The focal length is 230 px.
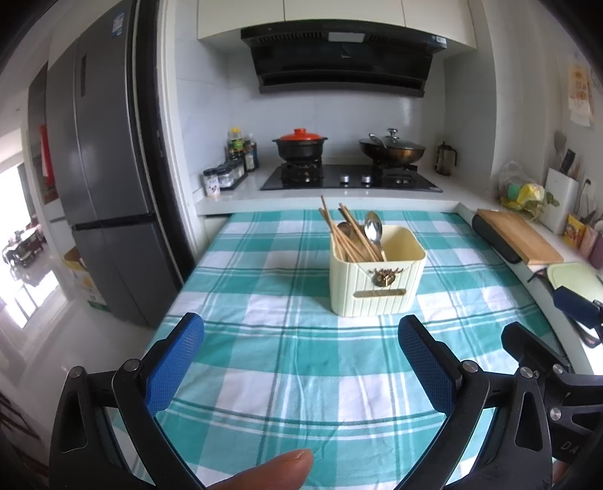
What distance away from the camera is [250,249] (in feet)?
2.086

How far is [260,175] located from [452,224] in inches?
35.24

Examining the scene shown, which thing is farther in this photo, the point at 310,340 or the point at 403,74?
the point at 403,74

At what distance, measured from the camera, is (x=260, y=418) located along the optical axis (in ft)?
0.850

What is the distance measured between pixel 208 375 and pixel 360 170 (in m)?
1.071

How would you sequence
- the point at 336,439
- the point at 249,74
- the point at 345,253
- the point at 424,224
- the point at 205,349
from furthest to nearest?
the point at 249,74, the point at 424,224, the point at 345,253, the point at 205,349, the point at 336,439

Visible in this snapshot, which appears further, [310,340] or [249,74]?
[249,74]

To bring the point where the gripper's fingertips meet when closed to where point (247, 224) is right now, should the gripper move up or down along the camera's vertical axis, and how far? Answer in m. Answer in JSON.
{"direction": "up", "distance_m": 0.118}

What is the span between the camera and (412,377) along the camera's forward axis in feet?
0.965

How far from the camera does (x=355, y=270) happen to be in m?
0.355

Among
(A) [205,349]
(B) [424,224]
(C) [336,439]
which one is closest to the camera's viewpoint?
(C) [336,439]

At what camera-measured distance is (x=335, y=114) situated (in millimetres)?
1130

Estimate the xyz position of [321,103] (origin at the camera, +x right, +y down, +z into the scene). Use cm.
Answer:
(12.2, -80.9, 110.1)

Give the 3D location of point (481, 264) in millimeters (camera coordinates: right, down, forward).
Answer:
(503, 41, 500)

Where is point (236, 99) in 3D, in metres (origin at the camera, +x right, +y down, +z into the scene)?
(-0.364, -0.861, 1.103)

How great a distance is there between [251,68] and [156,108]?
72.8 cm

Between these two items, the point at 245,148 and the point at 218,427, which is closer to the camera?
the point at 218,427

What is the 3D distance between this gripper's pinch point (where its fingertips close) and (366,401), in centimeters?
25.1

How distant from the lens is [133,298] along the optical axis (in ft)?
3.653

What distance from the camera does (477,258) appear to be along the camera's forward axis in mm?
525

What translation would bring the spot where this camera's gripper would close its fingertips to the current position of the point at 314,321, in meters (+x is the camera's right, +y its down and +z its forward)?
(0.028, 0.098, 0.285)

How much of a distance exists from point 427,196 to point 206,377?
35.39 inches

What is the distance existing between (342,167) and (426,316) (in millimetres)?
953

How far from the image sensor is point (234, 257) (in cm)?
60.8

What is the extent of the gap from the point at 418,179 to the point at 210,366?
1.082 metres

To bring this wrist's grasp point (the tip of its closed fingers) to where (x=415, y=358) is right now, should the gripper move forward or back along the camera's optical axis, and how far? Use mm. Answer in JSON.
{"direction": "back", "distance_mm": 44}

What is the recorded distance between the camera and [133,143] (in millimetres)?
647
